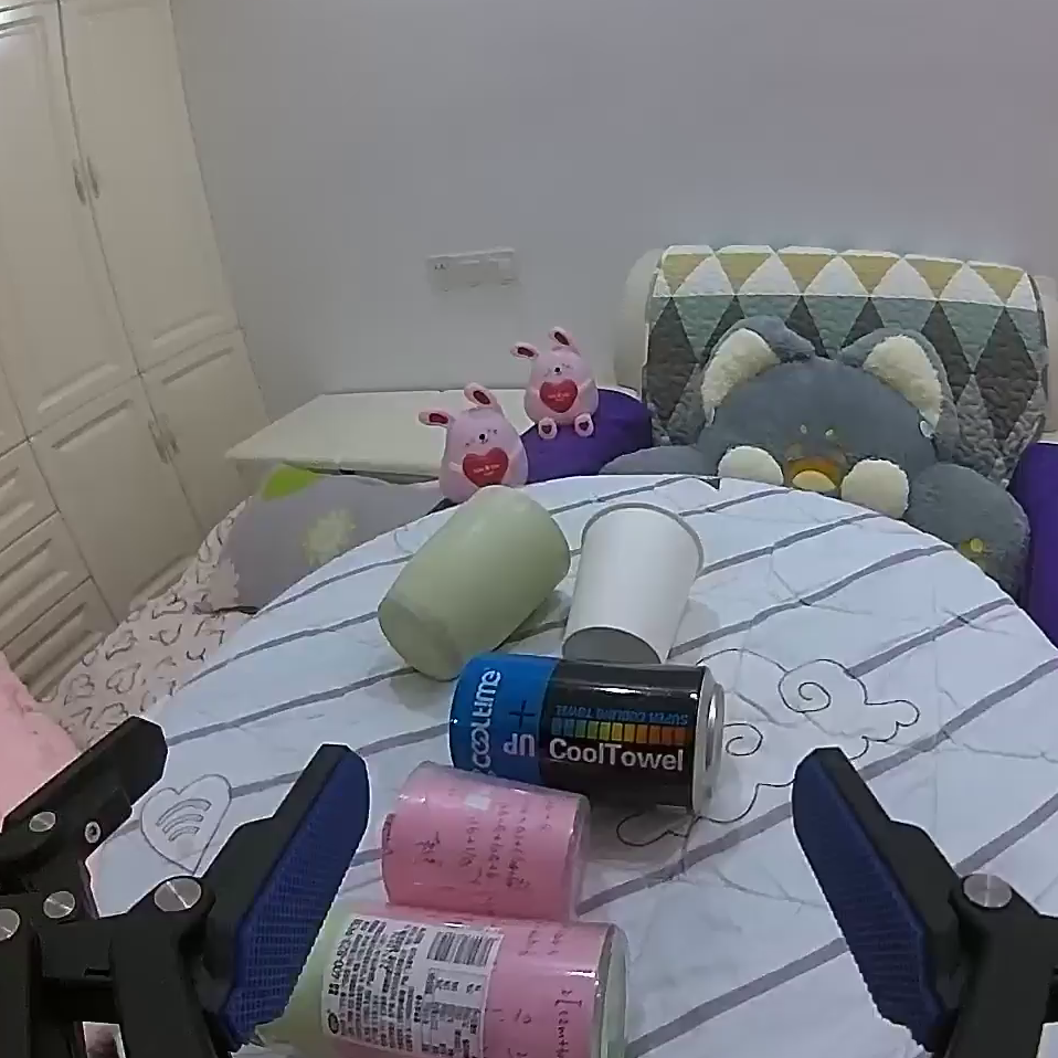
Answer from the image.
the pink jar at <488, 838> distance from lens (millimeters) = 229
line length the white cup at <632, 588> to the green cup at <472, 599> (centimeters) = 8.8
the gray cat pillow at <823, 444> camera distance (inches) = 34.2
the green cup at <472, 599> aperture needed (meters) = 0.072
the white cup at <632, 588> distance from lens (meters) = 0.344
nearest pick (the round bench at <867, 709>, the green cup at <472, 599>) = round bench
